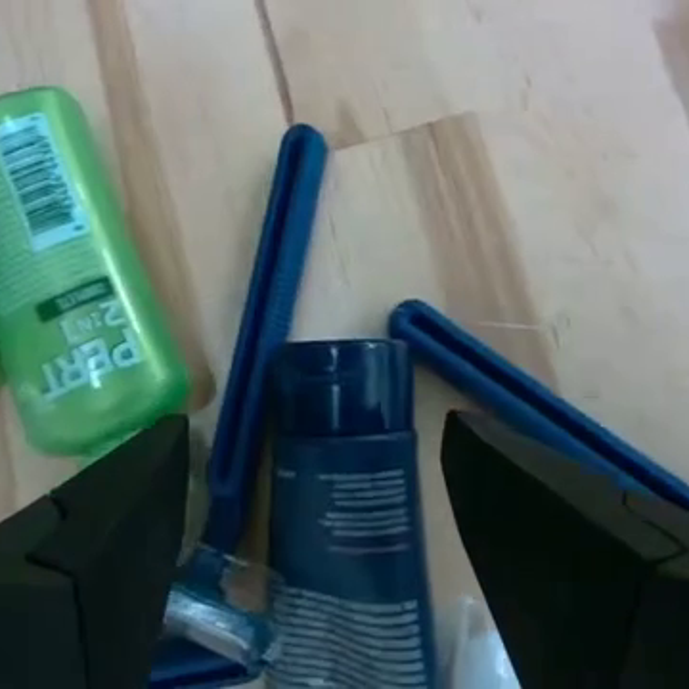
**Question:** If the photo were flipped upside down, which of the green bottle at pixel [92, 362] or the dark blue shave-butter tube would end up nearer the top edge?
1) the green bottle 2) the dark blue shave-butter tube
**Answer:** 2) the dark blue shave-butter tube

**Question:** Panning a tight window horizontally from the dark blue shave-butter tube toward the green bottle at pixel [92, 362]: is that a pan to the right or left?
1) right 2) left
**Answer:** 2) left

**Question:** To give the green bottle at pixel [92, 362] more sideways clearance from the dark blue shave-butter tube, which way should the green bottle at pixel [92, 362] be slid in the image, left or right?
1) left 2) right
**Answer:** 1) left

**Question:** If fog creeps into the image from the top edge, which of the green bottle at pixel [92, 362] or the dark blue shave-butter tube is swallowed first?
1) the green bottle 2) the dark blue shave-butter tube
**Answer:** 1) the green bottle

